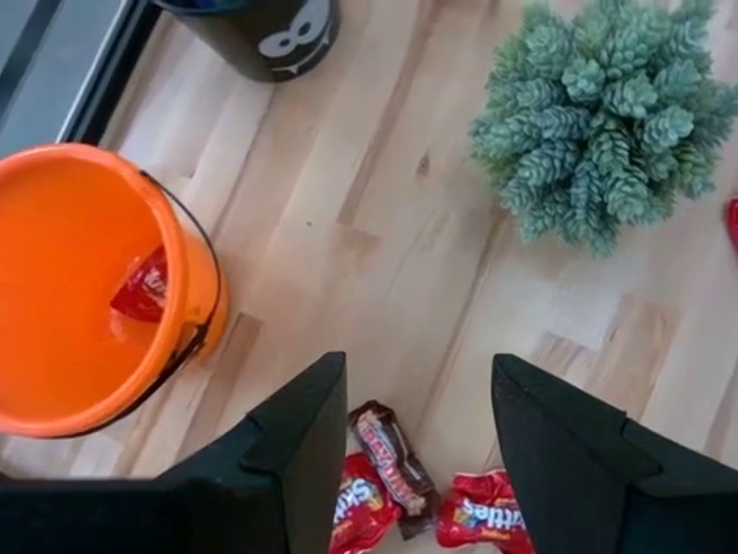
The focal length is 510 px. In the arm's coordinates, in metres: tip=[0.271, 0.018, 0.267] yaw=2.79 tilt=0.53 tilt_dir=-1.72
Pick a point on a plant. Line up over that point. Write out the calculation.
Plant: pixel (601, 130)
Going straight down, the gripper lands at: (435, 375)
Offset right in the picture: about 0.091 m
Offset up in the picture: about 0.125 m
Picture right, in the arm's axes = (cos(yaw), sin(yaw)) = (cos(2.79), sin(2.79)) = (-0.939, 0.344)
Picture up, in the arm's axes = (-sin(yaw), cos(yaw)) = (-0.344, -0.939)
Move = offset right * picture right + offset up * picture up = 0.091 * (-0.939, 0.344) + 0.125 * (-0.344, -0.939) = (-0.128, -0.086) m
New position = tip + move = (0.271, 0.018) + (-0.128, -0.086) = (0.143, -0.068) m
Length of the move = sqrt((-0.128)^2 + (-0.086)^2) = 0.154 m
Lined up before moving (within 0.02 m)? 0.154 >= 0.02, so no
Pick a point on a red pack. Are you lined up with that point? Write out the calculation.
Red pack: pixel (480, 509)
Going straight down, the gripper lands at: (435, 375)
Offset right in the picture: about 0.029 m
Offset up in the picture: about -0.091 m
Picture right, in the arm's axes = (cos(yaw), sin(yaw)) = (cos(2.79), sin(2.79)) = (-0.939, 0.344)
Picture up, in the arm's axes = (-sin(yaw), cos(yaw)) = (-0.344, -0.939)
Move = offset right * picture right + offset up * picture up = 0.029 * (-0.939, 0.344) + (-0.091) * (-0.344, -0.939) = (0.004, 0.095) m
New position = tip + move = (0.271, 0.018) + (0.004, 0.095) = (0.275, 0.113) m
Length of the move = sqrt(0.004^2 + 0.095^2) = 0.095 m
Lined up (within 0.02 m)? 0.095 >= 0.02, so no
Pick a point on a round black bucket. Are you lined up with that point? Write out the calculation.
Round black bucket: pixel (271, 36)
Going straight down, the gripper lands at: (435, 375)
Offset right in the picture: about -0.107 m
Offset up in the picture: about 0.233 m
Picture right, in the arm's axes = (cos(yaw), sin(yaw)) = (cos(2.79), sin(2.79)) = (-0.939, 0.344)
Picture up, in the arm's axes = (-sin(yaw), cos(yaw)) = (-0.344, -0.939)
Move = offset right * picture right + offset up * picture up = -0.107 * (-0.939, 0.344) + 0.233 * (-0.344, -0.939) = (0.020, -0.256) m
New position = tip + move = (0.271, 0.018) + (0.020, -0.256) = (0.291, -0.238) m
Length of the move = sqrt(0.020^2 + (-0.256)^2) = 0.257 m
Lined up (within 0.02 m)? 0.257 >= 0.02, so no
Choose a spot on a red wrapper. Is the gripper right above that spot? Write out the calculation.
Red wrapper: pixel (368, 510)
Going straight down, the gripper lands at: (435, 375)
Offset right in the picture: about -0.048 m
Offset up in the picture: about -0.093 m
Picture right, in the arm's axes = (cos(yaw), sin(yaw)) = (cos(2.79), sin(2.79)) = (-0.939, 0.344)
Picture up, in the arm's axes = (-sin(yaw), cos(yaw)) = (-0.344, -0.939)
Move = offset right * picture right + offset up * picture up = -0.048 * (-0.939, 0.344) + (-0.093) * (-0.344, -0.939) = (0.077, 0.071) m
New position = tip + move = (0.271, 0.018) + (0.077, 0.071) = (0.348, 0.089) m
Length of the move = sqrt(0.077^2 + 0.071^2) = 0.105 m
Lined up (within 0.02 m)? 0.105 >= 0.02, so no
